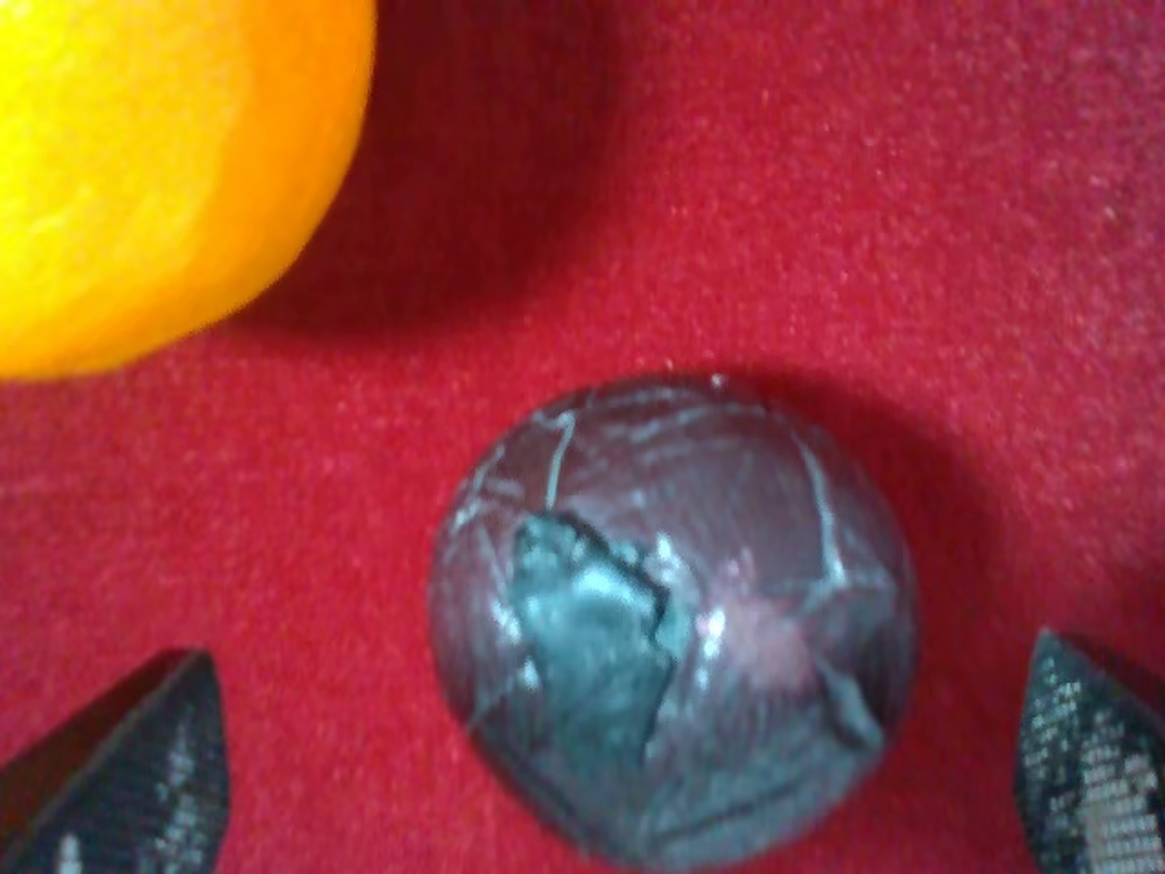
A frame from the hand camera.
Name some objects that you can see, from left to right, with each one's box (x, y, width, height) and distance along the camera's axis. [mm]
- orange fruit: [0, 0, 375, 379]; 93 mm
- dark purple ball: [430, 375, 487, 495]; 115 mm

